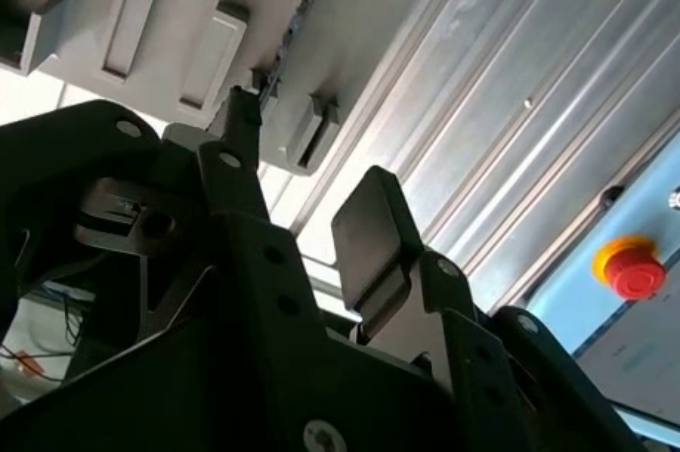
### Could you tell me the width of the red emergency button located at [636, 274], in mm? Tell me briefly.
The estimated width of the red emergency button located at [636, 274] is 27 millimeters.

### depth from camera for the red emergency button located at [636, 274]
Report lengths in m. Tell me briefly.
From the lens, the red emergency button located at [636, 274] is about 0.325 meters away.

